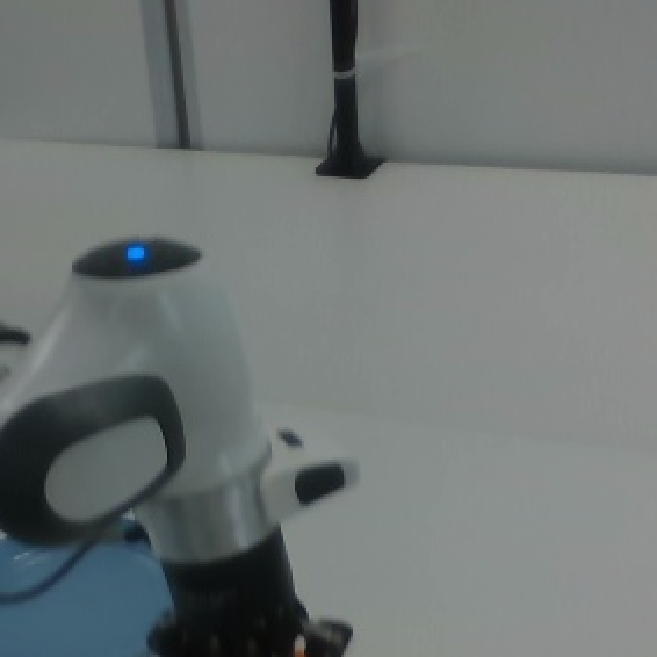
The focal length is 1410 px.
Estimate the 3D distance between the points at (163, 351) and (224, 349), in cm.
3.7
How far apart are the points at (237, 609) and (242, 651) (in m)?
0.058
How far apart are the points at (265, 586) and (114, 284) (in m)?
0.211
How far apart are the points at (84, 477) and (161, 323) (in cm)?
8.8
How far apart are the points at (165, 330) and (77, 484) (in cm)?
9.1
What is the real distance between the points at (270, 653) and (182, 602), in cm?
6.9
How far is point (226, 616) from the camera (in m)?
0.818
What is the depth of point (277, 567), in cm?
82.3
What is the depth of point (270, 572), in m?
0.817
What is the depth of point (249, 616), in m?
0.820
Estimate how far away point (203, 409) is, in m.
0.745
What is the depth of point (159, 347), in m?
0.722
